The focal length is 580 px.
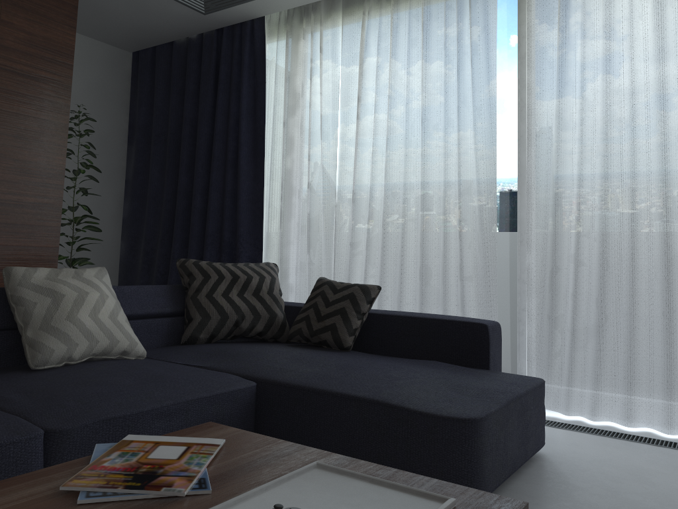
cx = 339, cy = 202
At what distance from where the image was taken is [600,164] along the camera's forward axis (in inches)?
118

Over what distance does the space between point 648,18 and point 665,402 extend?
1876mm

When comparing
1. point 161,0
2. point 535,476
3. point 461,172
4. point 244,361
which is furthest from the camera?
point 161,0

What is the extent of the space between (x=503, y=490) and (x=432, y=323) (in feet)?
2.92

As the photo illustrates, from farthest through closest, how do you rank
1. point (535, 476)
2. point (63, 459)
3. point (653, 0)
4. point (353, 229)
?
point (353, 229) > point (653, 0) > point (535, 476) > point (63, 459)

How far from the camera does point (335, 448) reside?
203cm

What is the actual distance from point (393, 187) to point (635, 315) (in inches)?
60.7

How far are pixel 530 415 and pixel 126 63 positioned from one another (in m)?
4.46

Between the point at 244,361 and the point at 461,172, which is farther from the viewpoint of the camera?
the point at 461,172

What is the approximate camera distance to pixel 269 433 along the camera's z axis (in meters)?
2.19

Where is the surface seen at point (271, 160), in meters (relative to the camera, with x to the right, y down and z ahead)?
(-0.49, -0.31, 4.29)

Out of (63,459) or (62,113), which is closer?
(63,459)

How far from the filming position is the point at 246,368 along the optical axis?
2358 millimetres

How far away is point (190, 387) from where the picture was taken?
2.04m

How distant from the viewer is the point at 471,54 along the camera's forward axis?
11.4 ft

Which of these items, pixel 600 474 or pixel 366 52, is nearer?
pixel 600 474

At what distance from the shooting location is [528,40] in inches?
129

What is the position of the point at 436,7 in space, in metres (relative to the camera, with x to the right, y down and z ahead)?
(0.62, -1.23, 3.70)

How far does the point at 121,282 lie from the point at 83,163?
1.21 meters

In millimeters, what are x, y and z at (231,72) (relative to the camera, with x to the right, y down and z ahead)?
(-836, -1007, 4545)

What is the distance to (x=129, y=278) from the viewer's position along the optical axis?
4989 millimetres

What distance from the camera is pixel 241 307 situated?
304 cm

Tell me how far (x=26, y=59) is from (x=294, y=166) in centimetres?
180
